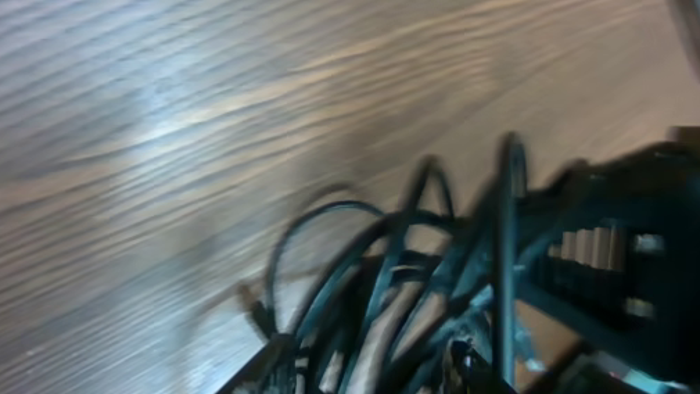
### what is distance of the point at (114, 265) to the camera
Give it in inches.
10.1 inches from the camera.

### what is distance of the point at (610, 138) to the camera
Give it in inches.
18.0 inches from the camera.

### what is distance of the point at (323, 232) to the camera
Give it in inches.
12.4 inches from the camera.

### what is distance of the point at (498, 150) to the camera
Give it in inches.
15.1 inches from the camera.

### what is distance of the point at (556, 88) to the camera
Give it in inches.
16.1 inches from the camera.

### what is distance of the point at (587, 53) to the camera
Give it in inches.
16.6 inches from the camera.

